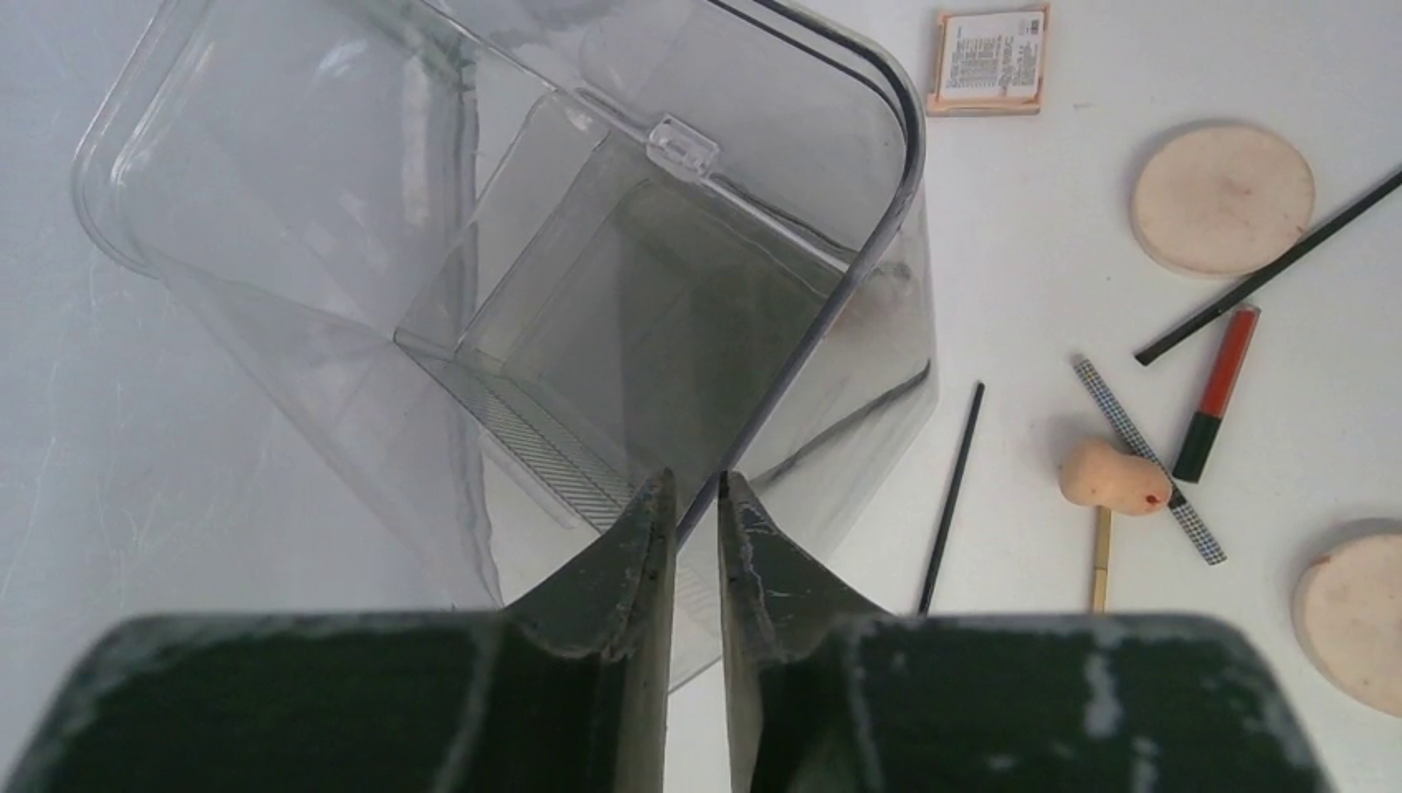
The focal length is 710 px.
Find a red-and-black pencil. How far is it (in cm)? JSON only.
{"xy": [1204, 425], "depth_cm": 39.1}
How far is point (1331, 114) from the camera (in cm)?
40.0
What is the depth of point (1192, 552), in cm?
39.2
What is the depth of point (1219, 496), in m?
0.391
